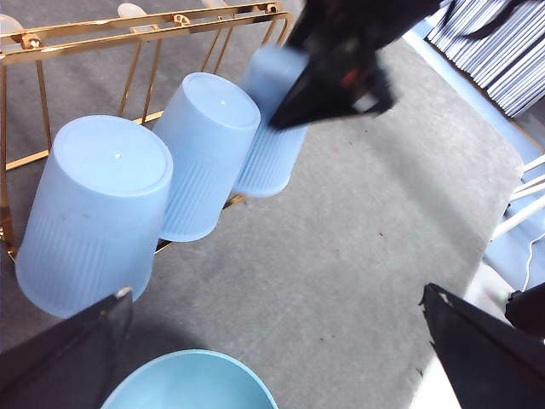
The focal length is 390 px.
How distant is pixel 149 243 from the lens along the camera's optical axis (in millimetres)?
228

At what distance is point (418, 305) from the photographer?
45.0cm

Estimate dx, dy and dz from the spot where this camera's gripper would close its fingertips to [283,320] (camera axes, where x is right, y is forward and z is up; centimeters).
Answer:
(0.3, 23.7, -7.8)

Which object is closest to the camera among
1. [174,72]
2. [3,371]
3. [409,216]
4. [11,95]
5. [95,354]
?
[3,371]

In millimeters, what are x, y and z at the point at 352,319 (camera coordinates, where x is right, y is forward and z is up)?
(76, 398, -117)

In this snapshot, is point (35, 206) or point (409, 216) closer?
point (35, 206)

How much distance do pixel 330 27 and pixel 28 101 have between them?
287 mm

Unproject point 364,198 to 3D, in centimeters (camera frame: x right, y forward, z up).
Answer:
(11.3, 51.2, 0.9)

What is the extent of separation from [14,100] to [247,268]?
0.869 ft

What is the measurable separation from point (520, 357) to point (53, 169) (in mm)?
194

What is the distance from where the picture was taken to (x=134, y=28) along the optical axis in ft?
0.752

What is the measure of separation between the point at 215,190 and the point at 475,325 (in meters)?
0.212

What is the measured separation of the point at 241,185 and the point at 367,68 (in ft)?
0.456

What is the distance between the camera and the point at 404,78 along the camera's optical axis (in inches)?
30.22

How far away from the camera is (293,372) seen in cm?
33.8

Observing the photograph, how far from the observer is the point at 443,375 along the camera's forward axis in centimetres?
41.1

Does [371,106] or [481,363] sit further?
[371,106]

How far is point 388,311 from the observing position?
42.5 cm

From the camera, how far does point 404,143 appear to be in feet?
2.079

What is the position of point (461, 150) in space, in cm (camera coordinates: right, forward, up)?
(33.3, 71.0, 10.0)

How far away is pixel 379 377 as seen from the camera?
0.375 meters

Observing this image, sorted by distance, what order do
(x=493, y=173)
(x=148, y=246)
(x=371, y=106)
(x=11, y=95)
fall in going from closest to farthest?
(x=148, y=246), (x=371, y=106), (x=11, y=95), (x=493, y=173)

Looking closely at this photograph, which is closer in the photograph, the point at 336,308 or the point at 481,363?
the point at 481,363

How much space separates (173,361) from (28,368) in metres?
0.187

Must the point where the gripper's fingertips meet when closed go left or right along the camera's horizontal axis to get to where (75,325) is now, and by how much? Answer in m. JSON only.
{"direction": "left", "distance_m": 0.051}

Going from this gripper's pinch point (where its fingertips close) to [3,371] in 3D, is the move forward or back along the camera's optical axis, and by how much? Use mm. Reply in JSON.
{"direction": "back", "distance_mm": 46}

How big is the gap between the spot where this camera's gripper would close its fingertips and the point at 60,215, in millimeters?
131
